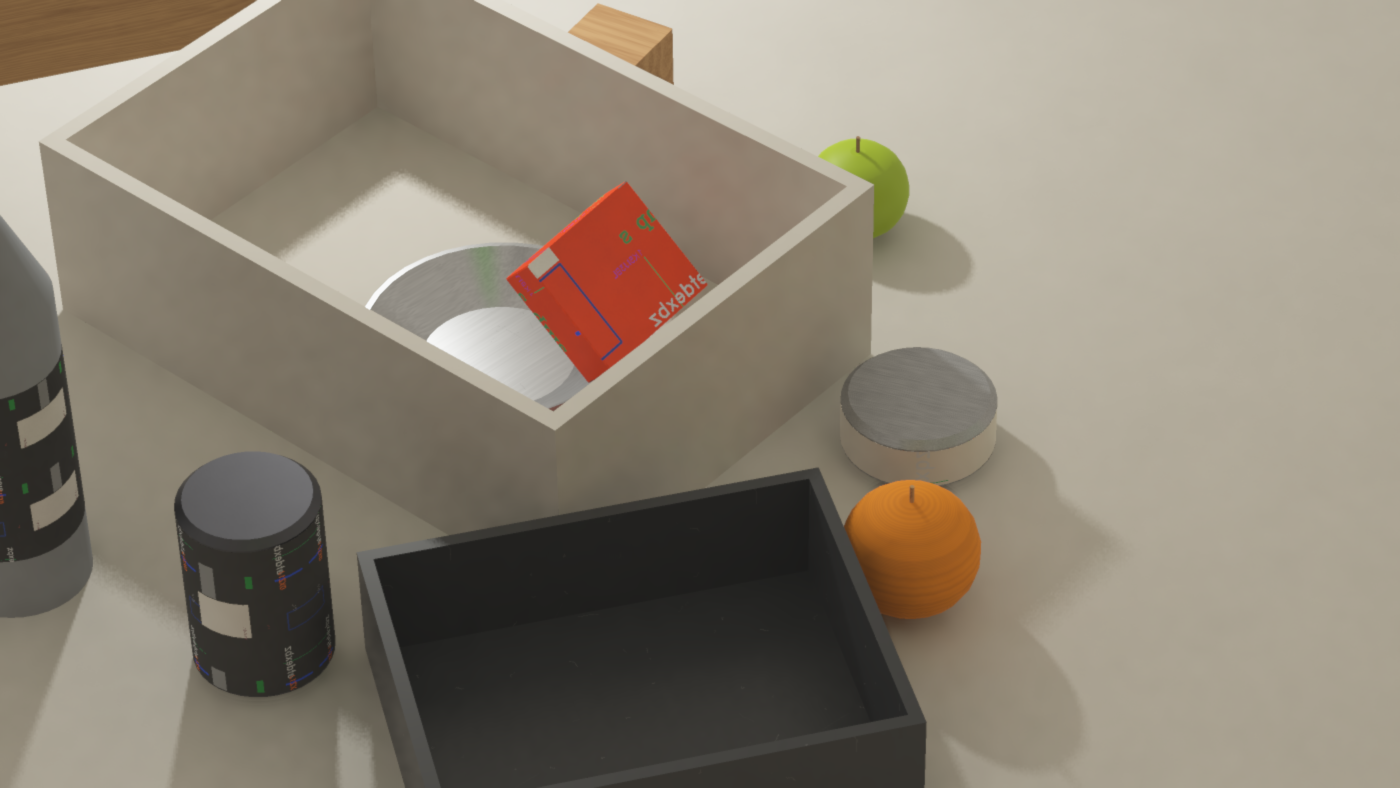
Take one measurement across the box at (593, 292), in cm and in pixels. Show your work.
True size ≈ 8.8 cm
Edge pixels: (547, 329), (667, 233)
Apparent size = √((667 − 547)² + (329 − 233)²) = 154 px
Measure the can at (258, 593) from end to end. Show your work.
True size ≈ 12.6 cm
Edge pixels: (241, 452), (271, 695)
Apparent size = √((271 − 241)² + (695 − 452)²) = 245 px
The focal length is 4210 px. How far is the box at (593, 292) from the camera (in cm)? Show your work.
Distance from the camera = focal length × true size / apparent size = 4210 × 8.8 / 154 = 240.6 cm
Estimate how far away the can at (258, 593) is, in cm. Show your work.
Distance from the camera = focal length × true size / apparent size = 4210 × 12.6 / 245 = 216.5 cm
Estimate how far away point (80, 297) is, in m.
2.38
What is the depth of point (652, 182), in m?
2.39
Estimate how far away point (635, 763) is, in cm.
211.6
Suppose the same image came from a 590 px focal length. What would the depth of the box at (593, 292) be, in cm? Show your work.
Distance from the camera = focal length × true size / apparent size = 590 × 8.8 / 154 = 33.7 cm
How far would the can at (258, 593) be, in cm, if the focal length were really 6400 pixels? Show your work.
Distance from the camera = focal length × true size / apparent size = 6400 × 12.6 / 245 = 329.1 cm
